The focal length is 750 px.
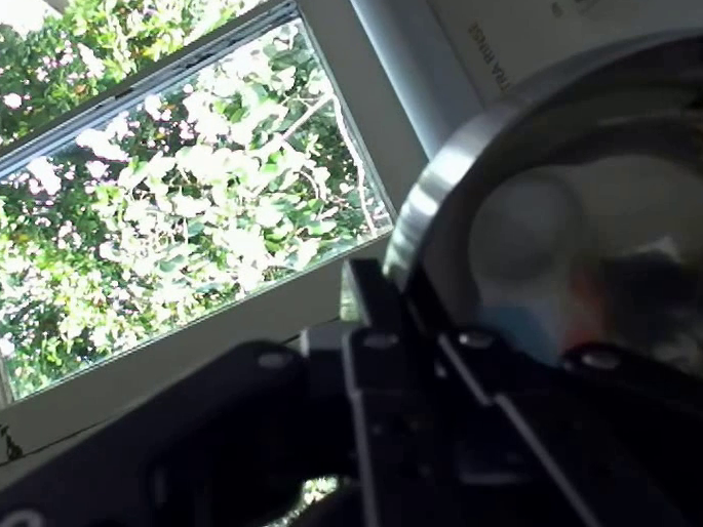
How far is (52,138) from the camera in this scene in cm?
75.4

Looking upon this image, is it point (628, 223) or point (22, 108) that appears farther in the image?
point (22, 108)

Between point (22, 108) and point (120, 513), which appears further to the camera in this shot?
point (22, 108)

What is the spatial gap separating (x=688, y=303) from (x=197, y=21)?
0.67 m

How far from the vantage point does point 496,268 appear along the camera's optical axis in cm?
20.0

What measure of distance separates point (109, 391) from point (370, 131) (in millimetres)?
337

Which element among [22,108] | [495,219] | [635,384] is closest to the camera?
[635,384]

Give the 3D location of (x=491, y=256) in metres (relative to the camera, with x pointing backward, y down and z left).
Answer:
(-0.199, -0.002, -0.035)

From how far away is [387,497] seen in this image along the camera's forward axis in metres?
0.09

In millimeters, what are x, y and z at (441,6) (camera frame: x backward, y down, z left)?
(-355, -120, -41)

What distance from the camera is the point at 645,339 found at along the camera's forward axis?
198 mm

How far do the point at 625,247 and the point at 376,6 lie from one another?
216 mm

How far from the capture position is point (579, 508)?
8.8 cm

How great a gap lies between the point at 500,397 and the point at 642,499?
0.97 inches

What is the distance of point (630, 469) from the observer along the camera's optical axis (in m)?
0.10

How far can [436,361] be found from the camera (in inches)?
5.23

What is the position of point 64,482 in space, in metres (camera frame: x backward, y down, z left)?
(-0.090, 0.027, 0.035)

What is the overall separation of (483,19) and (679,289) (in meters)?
0.18

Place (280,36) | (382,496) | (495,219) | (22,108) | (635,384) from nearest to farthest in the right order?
(382,496), (635,384), (495,219), (280,36), (22,108)

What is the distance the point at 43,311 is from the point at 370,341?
0.72 meters

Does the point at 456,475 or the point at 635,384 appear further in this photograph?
the point at 635,384

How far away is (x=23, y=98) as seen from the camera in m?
0.79

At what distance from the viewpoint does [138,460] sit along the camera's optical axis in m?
0.10
